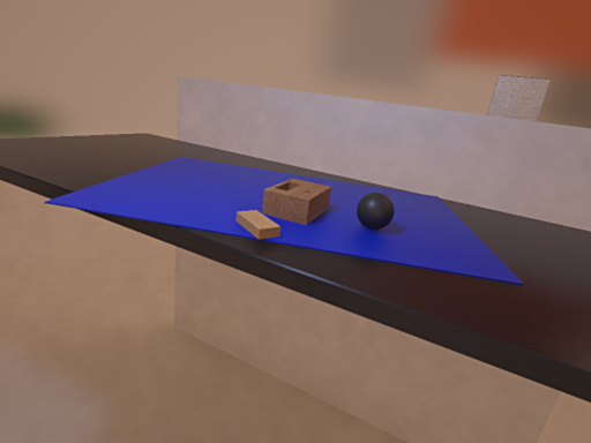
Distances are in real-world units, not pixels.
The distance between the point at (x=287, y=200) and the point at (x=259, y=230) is 3.7 inches.
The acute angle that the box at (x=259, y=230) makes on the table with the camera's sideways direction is 56°.
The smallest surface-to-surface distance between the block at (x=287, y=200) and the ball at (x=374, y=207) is 2.3 inches.
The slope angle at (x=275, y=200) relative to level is 90°.
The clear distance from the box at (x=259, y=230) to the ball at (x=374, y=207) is 5.3 inches.
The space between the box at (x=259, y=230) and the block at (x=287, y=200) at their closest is 1.2 inches.
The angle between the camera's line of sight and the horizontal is 20°.
